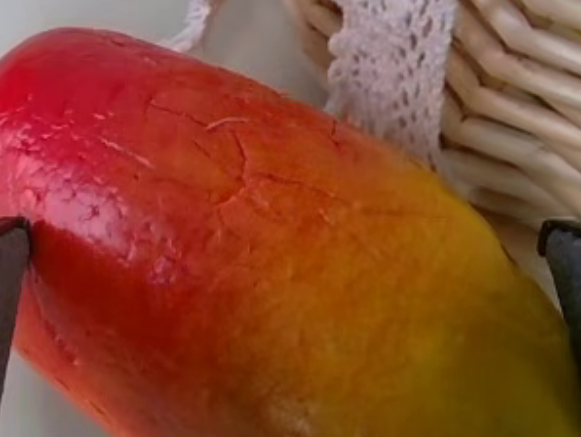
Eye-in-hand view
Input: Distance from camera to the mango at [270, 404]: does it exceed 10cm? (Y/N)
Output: N
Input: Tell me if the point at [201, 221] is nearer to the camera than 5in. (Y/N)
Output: Y
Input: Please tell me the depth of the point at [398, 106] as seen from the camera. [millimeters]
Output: 130
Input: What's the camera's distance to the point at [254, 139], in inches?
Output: 3.7
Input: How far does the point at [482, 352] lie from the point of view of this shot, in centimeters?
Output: 8.7
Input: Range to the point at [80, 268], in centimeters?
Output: 9.3
